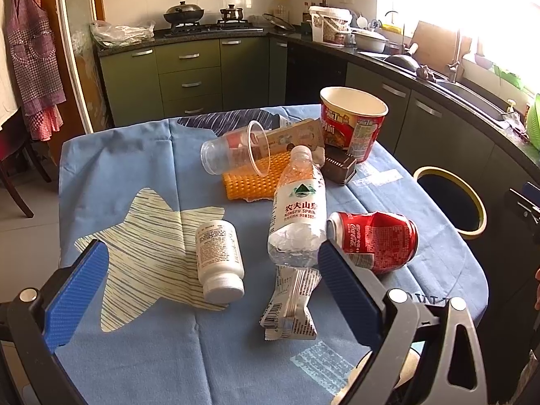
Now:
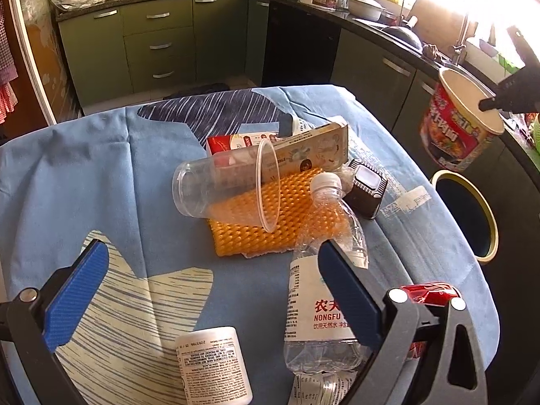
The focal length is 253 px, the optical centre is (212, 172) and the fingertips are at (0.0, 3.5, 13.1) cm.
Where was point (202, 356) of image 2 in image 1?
[211, 233]
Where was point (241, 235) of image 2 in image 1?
[243, 183]
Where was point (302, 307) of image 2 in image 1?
[278, 213]
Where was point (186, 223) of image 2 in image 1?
[208, 183]
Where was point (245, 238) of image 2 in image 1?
[246, 186]
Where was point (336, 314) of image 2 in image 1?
[298, 209]
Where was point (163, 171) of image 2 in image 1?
[194, 156]
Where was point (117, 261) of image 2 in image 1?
[160, 203]
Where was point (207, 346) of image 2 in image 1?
[215, 227]
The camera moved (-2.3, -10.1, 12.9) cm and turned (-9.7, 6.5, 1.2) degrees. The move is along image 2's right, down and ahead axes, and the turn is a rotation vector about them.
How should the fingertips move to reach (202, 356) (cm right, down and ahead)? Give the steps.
In image 1: (211, 233)
Lens distortion: too large to triangulate
Depth ~ 13.5 cm
Right of the camera ~ -0.6 cm
Down from the camera ~ 12.2 cm
From the fingertips = (right, down, depth) - fingertips = (-0.6, 12.2, 13.5) - (0.0, 3.5, 13.1) = (-0.6, 8.7, 0.4) cm
Between the fingers? no
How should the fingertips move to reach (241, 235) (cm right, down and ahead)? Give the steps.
In image 1: (243, 183)
Lens distortion: small
With the camera's turn undone = (243, 183) rotated by (9.7, -6.5, -1.2) degrees = (214, 140)
Shift in y = 140 - 235 = -95 px
Pixels from centre = 140 - 172 = -32 px
Depth = (focal length * move down - pixels from centre * move ahead) / shift = (253 * (-10.1) - (-32) * 12.9) / (-95) = (-2555.3 - (-412.8)) / (-95) = -2142.5 / (-95) = 22.6 cm
Right of the camera ~ 2.6 cm
Down from the camera ~ 5.8 cm
From the fingertips = (right, down, depth) - fingertips = (2.6, 5.8, 22.6) - (0.0, 3.5, 13.1) = (2.6, 2.3, 9.5) cm
Between the fingers? no
